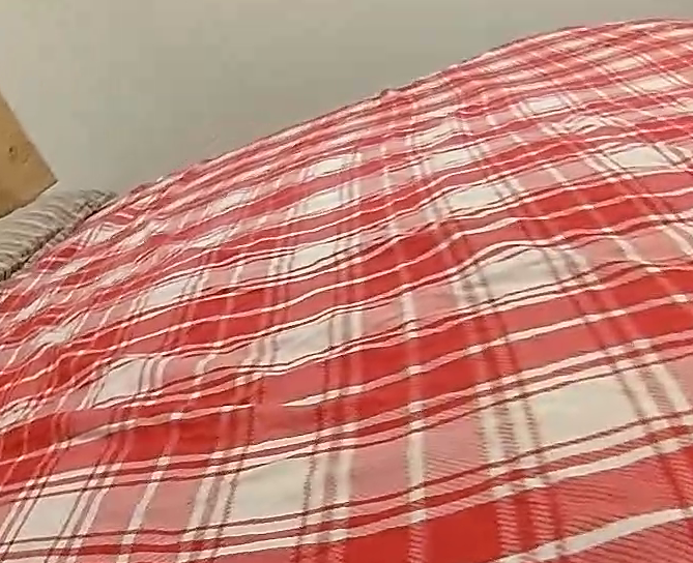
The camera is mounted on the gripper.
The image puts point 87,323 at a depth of 678 millimetres.
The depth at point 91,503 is 359 millimetres.
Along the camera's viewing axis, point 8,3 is 2059 millimetres out.
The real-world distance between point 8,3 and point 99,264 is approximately 1800 millimetres.
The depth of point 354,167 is 864 millimetres.
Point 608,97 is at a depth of 763 millimetres.
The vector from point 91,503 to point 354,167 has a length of 610 millimetres.
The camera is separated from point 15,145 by 1776 millimetres.
